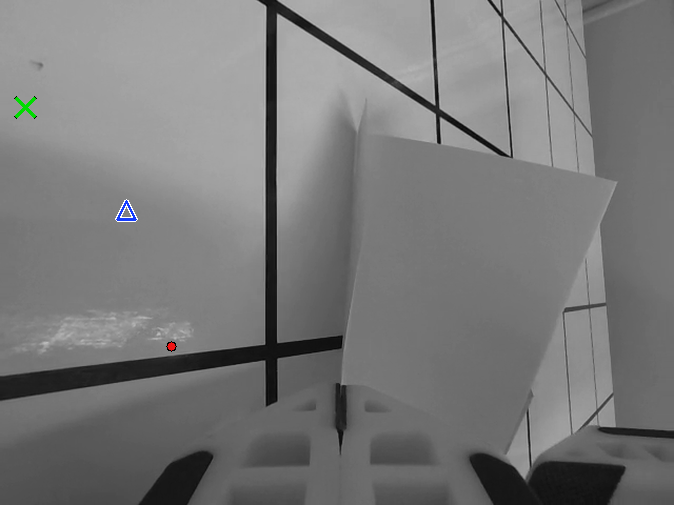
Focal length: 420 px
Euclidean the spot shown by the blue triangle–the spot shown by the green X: 24 mm
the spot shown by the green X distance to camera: 74 mm
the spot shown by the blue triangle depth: 86 mm
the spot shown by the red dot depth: 91 mm
